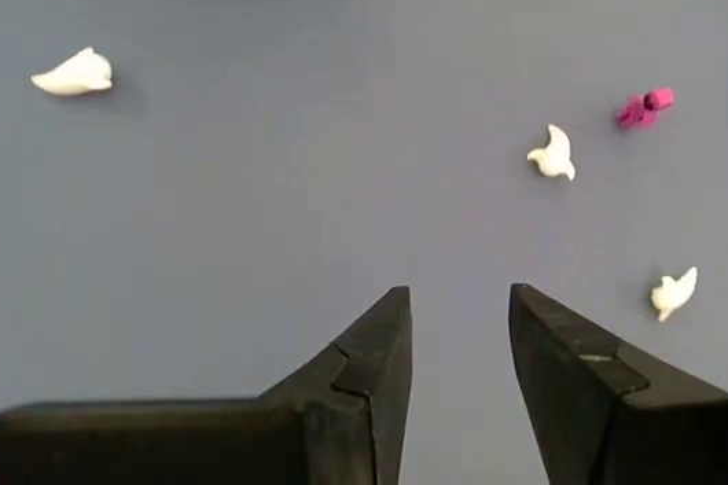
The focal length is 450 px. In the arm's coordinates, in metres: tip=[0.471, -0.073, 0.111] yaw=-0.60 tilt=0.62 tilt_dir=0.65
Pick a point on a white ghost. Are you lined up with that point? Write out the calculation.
White ghost: pixel (80, 77)
Where the gripper would land if it went straight down: (386, 325)
Gap right in the picture: about -0.140 m
Gap up in the picture: about 0.104 m
Picture right, in the arm's axes = (cos(yaw), sin(yaw)) = (cos(-0.60), sin(-0.60)) = (0.825, -0.565)
Picture up, in the arm's axes = (-sin(yaw), cos(yaw)) = (0.565, 0.825)
Move = gap right * picture right + gap up * picture up = -0.140 * (0.825, -0.565) + 0.104 * (0.565, 0.825) = (-0.057, 0.165) m
Goal = tip + move = (0.471, -0.073) + (-0.057, 0.165) = (0.414, 0.092) m
Length of the move = sqrt((-0.057)^2 + 0.165^2) = 0.175 m
Lined up (within 0.02 m)? 0.175 >= 0.02, so no
